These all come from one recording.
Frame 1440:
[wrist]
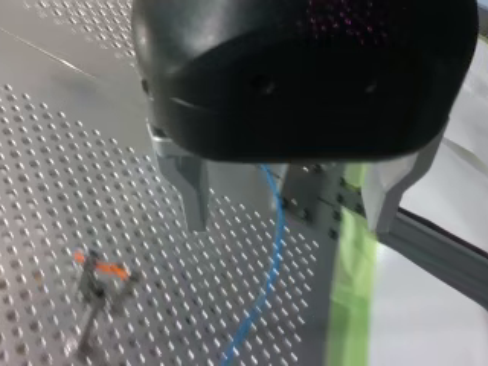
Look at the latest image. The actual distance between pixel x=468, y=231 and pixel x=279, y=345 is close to 38.6 centimeters.
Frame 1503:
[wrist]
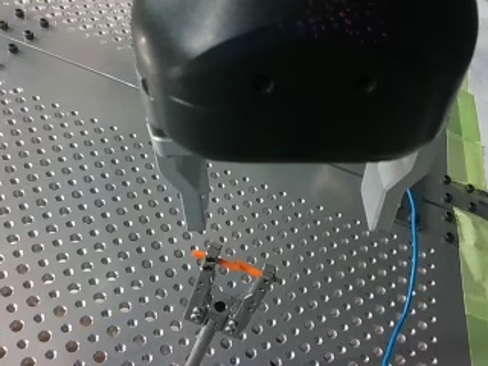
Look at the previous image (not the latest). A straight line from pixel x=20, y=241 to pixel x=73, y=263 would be 5.0 centimeters long.
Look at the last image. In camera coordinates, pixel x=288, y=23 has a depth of 7.1 centimeters.
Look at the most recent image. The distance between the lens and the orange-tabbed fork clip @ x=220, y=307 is 23.6 centimeters.
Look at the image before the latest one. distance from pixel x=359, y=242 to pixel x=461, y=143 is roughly 36.5 centimeters
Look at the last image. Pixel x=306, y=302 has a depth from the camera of 38.7 centimeters.
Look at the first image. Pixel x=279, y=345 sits 46.3 centimeters from the camera.
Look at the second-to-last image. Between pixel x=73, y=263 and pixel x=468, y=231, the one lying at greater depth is pixel x=468, y=231.
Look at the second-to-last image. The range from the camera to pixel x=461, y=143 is 81.2 centimeters.
